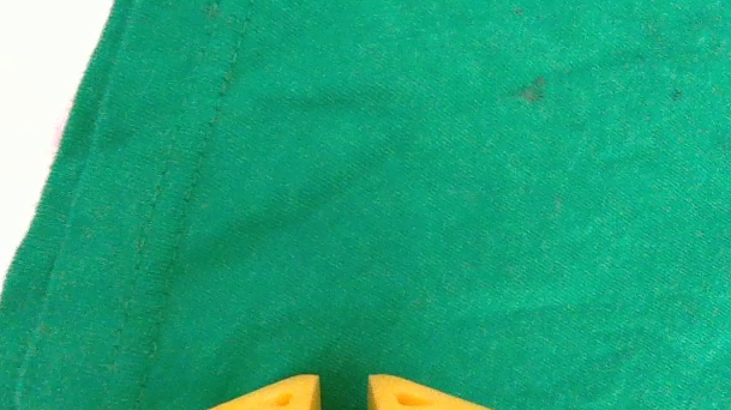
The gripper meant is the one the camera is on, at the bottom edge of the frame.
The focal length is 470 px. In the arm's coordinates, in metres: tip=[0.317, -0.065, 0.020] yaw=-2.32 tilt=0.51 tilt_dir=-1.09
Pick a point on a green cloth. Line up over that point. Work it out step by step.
Green cloth: pixel (431, 160)
Going straight down, the gripper lands at: (342, 397)
Error right in the picture ≈ 0.019 m
Error up in the picture ≈ 0.047 m
Picture right, in the arm's axes = (cos(yaw), sin(yaw)) = (cos(-2.32), sin(-2.32)) = (-0.681, -0.732)
Picture up, in the arm's axes = (-sin(yaw), cos(yaw)) = (0.732, -0.681)
Move = error right × picture right + error up × picture up = 0.019 × (-0.681, -0.732) + 0.047 × (0.732, -0.681) = (0.021, -0.046) m
Target = tip + move = (0.317, -0.065) + (0.021, -0.046) = (0.338, -0.111) m
Distance to move = √(0.021² + (-0.046)²) = 0.051 m
Lined up already (within 0.02 m)? 0.051 ≥ 0.02, so no
